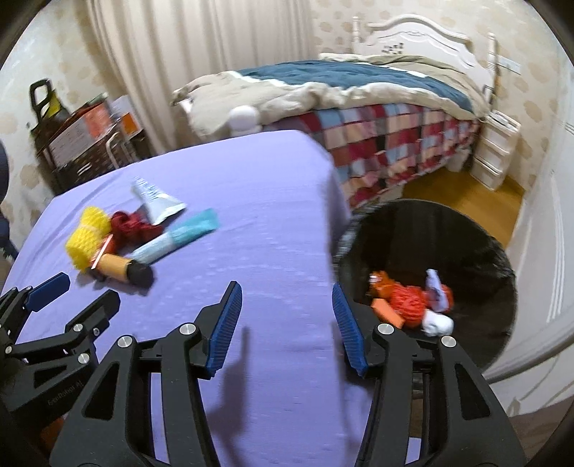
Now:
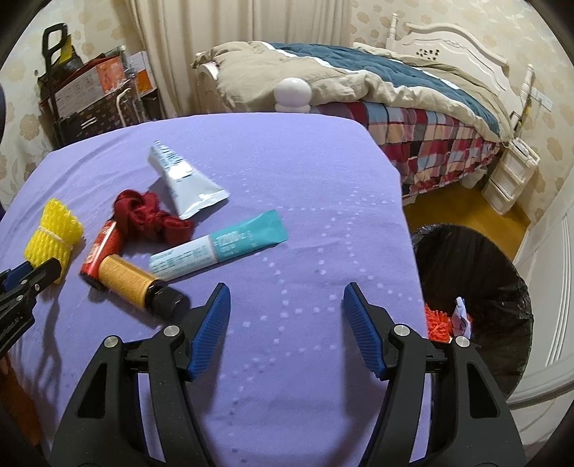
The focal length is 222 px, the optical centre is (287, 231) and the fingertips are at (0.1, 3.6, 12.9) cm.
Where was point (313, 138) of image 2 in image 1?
[254, 153]
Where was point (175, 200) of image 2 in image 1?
[149, 214]
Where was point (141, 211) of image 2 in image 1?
[127, 224]
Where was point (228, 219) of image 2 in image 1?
[184, 220]
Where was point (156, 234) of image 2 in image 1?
[137, 236]
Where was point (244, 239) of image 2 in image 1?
[191, 229]
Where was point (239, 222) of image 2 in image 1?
[188, 220]
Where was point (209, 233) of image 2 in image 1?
[170, 230]
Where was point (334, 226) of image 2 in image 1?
[254, 212]
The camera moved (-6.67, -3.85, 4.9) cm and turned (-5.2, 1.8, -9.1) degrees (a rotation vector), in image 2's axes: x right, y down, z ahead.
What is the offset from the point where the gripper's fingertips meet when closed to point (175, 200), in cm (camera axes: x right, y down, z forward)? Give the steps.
Match in image 1: (149, 214)
Lens distortion: too large to triangulate
Estimated depth ~ 15.4 cm
Right of the camera ~ -8.7 cm
Down from the camera ~ -2.4 cm
From the fingertips = (right, down, depth) - fingertips = (-8.7, -2.4, 15.4) - (0.1, 3.6, 12.9) = (-8.8, -6.0, 2.5) cm
Between the fingers? no
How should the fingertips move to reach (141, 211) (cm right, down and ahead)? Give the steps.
Match in image 1: (127, 224)
Lens distortion: too large to triangulate
Estimated depth ~ 13.5 cm
Right of the camera ~ -10.6 cm
Down from the camera ~ -1.5 cm
From the fingertips = (right, down, depth) - fingertips = (-10.6, -1.5, 13.5) - (0.1, 3.6, 12.9) = (-10.7, -5.1, 0.6) cm
Between the fingers? no
